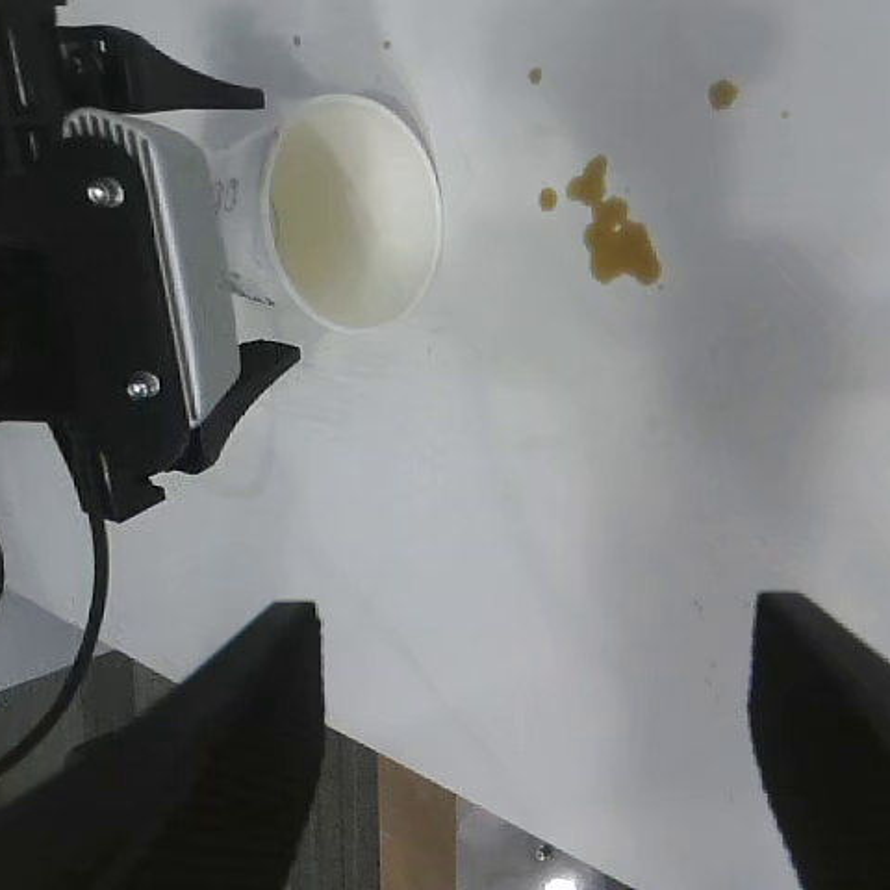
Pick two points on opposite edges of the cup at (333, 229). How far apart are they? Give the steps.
Physical span ≈ 10.0 cm
Endpoints: (309, 101), (353, 329)
Span in the image = √((353 - 309)² + (329 - 101)²) = 232 px
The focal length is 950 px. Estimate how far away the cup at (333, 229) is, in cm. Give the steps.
Depth = focal length × physical span / span in the image = 950 × 10.0 / 232 = 40.9 cm
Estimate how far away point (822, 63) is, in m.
0.297
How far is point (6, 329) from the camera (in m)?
0.236
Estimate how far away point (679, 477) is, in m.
0.334
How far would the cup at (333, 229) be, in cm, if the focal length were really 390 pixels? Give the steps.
Depth = focal length × physical span / span in the image = 390 × 10.0 / 232 = 16.8 cm
